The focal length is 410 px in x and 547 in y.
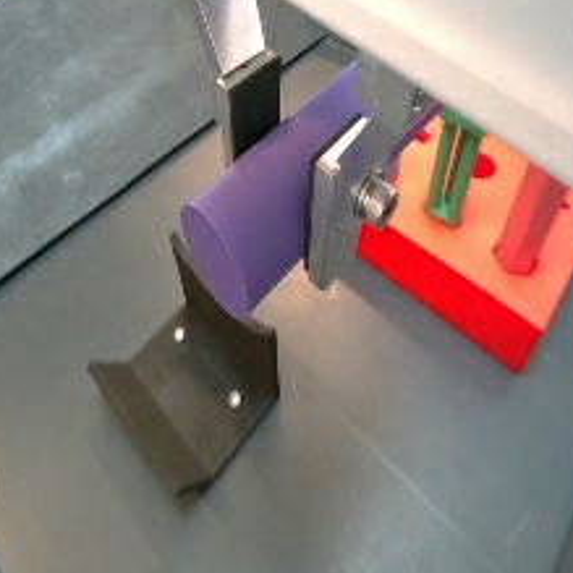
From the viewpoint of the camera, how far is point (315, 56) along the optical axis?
2.105 feet

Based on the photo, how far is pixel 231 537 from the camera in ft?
0.963

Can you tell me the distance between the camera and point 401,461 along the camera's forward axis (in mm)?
320

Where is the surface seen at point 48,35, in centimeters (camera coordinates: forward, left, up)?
(46.4, 27.6, 21.9)

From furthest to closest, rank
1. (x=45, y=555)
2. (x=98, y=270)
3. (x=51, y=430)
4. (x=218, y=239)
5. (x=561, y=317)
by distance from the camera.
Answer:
(x=98, y=270) > (x=561, y=317) > (x=51, y=430) > (x=45, y=555) > (x=218, y=239)

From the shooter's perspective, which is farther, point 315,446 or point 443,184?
point 443,184

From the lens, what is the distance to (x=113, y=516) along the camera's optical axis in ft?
0.992

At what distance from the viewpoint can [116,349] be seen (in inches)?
14.94

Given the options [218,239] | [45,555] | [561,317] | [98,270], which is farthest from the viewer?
[98,270]

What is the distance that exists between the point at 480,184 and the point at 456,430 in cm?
18.4

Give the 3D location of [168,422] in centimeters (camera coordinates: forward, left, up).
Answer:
(33.0, 9.7, -8.4)

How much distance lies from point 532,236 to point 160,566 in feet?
1.098

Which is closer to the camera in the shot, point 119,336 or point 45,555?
point 45,555

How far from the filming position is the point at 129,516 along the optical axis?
11.90 inches

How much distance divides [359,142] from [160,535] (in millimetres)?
273

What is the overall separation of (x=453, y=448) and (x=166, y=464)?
0.222 metres

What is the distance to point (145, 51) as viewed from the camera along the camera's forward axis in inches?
20.39

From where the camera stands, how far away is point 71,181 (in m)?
0.460

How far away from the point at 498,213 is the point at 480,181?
36 millimetres

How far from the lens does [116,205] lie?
0.483 m

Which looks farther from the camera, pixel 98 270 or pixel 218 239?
pixel 98 270

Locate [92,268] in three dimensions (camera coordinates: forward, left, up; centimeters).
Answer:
(43.2, 20.9, 1.5)

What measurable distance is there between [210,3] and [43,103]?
43.1 cm
